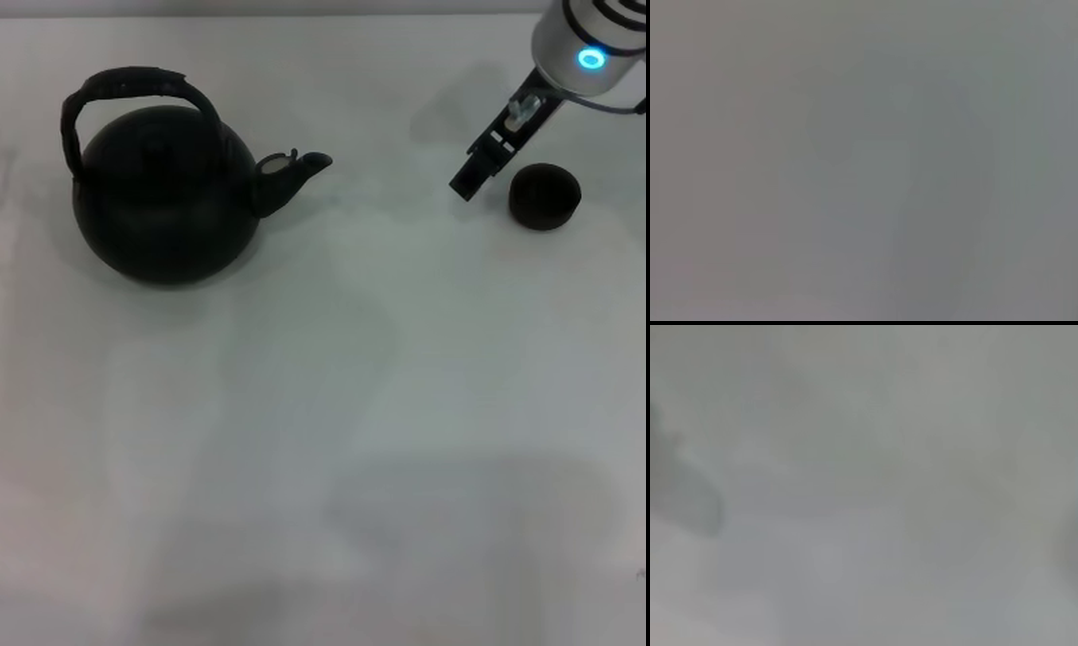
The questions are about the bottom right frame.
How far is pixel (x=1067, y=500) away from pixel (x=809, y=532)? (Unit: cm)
6.6 centimetres
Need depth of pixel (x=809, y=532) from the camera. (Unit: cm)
21.9 centimetres
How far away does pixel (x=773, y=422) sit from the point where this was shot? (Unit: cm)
22.4 centimetres
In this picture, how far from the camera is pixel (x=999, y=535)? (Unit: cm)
22.3 centimetres
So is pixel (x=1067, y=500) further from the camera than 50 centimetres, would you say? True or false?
false
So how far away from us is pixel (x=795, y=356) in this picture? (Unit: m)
0.229 metres
